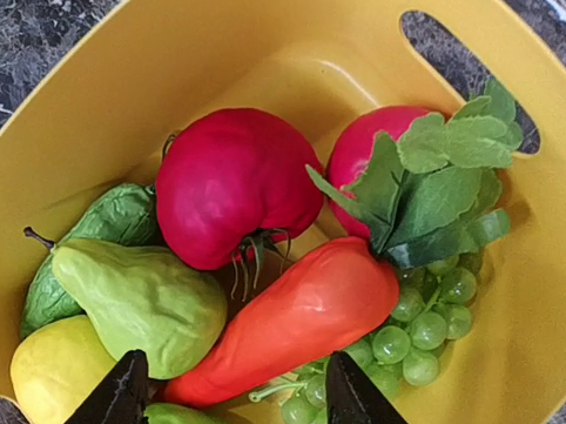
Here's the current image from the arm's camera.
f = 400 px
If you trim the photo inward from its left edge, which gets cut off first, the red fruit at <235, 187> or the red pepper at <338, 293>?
the red fruit
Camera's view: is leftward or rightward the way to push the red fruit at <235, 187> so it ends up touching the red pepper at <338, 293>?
rightward
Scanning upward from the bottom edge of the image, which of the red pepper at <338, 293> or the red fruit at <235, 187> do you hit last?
the red fruit
